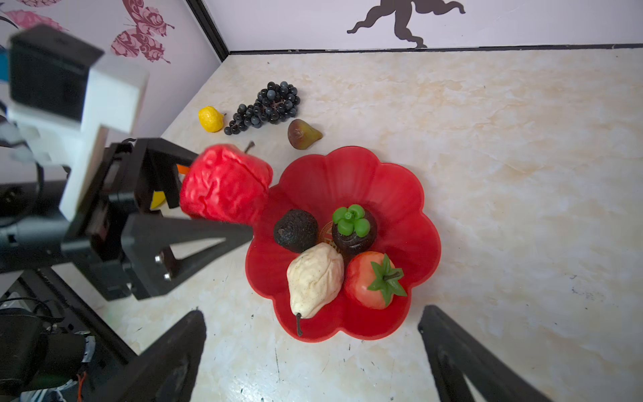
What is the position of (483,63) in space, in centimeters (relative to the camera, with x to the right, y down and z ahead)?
(33.2, -23.6, 43.8)

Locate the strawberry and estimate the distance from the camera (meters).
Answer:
[372, 282], 0.243 meters

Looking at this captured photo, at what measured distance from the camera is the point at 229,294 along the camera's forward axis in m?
0.351

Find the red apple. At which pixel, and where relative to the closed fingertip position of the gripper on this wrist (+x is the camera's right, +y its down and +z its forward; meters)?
(226, 180), offset (-0.066, -0.060, 0.075)

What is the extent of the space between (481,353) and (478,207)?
0.305m

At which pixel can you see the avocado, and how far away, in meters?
(295,230), 0.293 meters

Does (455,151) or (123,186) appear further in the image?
(455,151)

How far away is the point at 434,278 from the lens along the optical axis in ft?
0.943

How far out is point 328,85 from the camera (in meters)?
0.535

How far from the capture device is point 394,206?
0.324 m

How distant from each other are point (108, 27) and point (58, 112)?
2.106 feet

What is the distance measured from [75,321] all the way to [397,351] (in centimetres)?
52.9

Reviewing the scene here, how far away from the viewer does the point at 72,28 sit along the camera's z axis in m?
0.484

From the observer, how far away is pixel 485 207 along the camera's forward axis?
312 mm

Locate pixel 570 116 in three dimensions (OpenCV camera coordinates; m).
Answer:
(0.391, -0.109, 0.342)

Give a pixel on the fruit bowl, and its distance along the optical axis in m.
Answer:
(410, 195), 0.303 m

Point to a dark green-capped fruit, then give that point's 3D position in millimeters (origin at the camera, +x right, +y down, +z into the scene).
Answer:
(353,227), at (52, 41, 288)

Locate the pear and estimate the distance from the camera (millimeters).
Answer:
(315, 278), 260 millimeters

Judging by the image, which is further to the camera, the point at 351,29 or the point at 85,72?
the point at 351,29

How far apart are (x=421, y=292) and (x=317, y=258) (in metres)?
0.139

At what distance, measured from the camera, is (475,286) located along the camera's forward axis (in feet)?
0.891

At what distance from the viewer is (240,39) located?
0.727 meters
